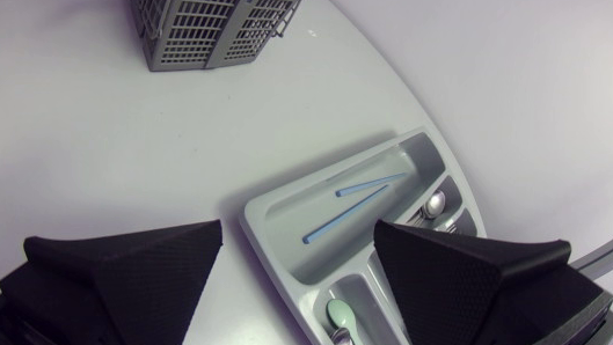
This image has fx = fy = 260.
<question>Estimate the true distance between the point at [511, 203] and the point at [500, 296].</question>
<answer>Estimated: 79.6 centimeters.</answer>
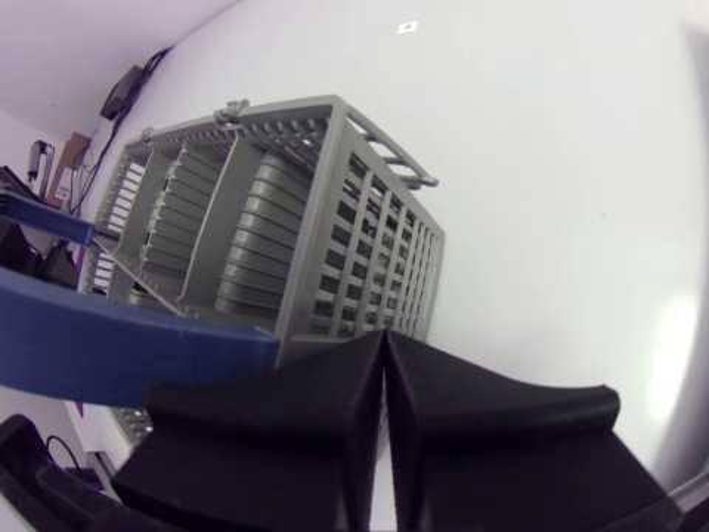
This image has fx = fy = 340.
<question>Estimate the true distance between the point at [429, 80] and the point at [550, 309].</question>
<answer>Estimated: 17.8 centimeters.</answer>
